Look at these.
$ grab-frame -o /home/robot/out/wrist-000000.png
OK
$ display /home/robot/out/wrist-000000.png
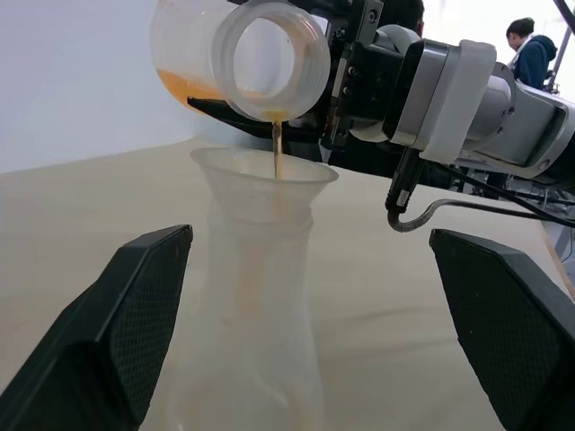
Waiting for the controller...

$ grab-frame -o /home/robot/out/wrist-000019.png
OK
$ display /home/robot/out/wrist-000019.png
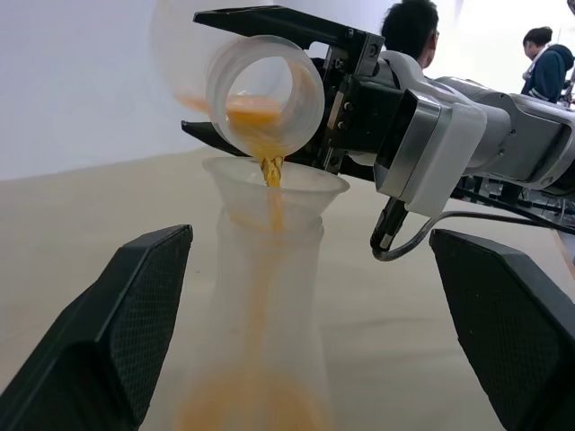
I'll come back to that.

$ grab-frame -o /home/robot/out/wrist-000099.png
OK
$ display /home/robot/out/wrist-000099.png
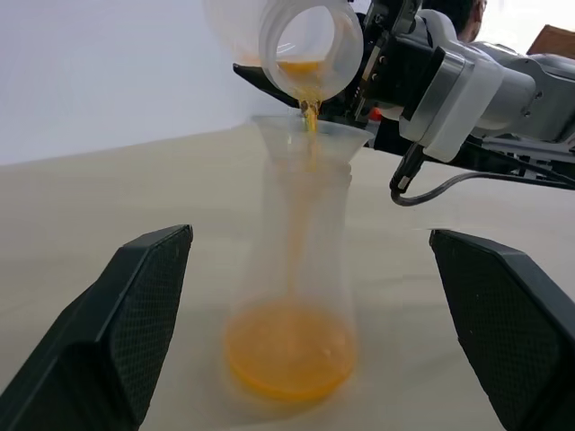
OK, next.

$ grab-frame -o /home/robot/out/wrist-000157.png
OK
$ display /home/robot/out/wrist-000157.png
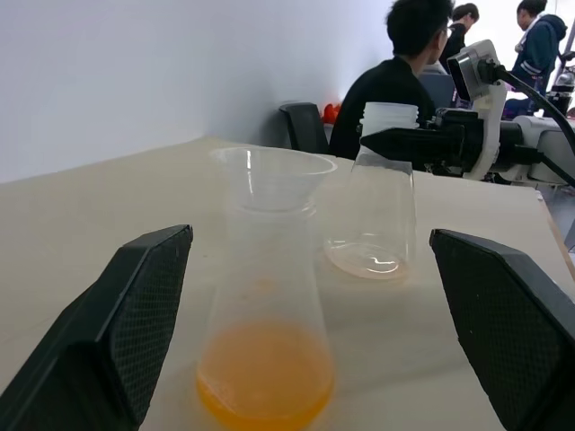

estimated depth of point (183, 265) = 9 cm
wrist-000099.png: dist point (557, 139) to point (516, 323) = 23 cm
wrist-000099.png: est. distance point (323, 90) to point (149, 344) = 15 cm
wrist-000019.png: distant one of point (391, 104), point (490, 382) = Point (391, 104)
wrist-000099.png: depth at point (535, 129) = 23 cm
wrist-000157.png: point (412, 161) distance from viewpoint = 32 cm
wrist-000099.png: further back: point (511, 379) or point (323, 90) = Point (323, 90)
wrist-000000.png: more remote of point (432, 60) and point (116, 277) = Point (432, 60)
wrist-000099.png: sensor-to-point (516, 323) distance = 7 cm
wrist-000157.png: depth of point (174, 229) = 9 cm
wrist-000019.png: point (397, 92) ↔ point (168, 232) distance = 11 cm
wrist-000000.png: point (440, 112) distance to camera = 17 cm
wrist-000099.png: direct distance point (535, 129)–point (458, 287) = 20 cm
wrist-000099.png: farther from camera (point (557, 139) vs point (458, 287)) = Point (557, 139)
